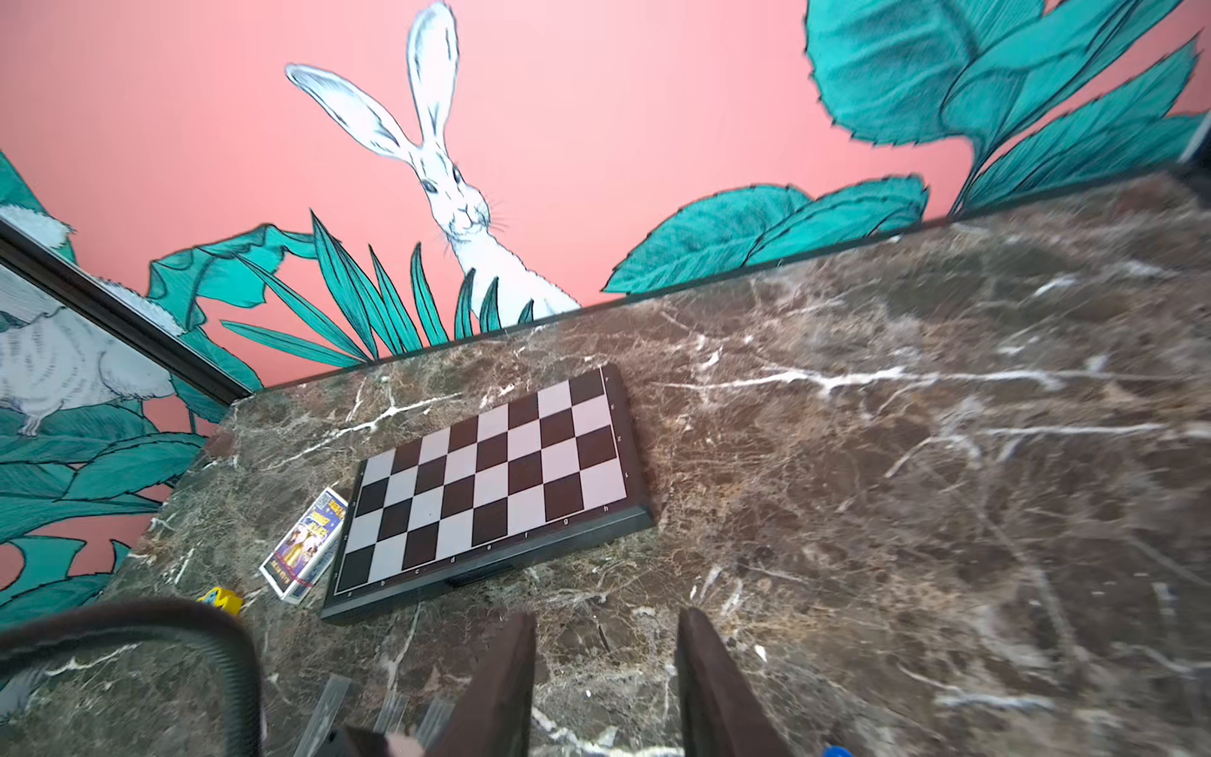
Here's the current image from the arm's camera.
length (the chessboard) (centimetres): 28
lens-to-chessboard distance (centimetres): 35
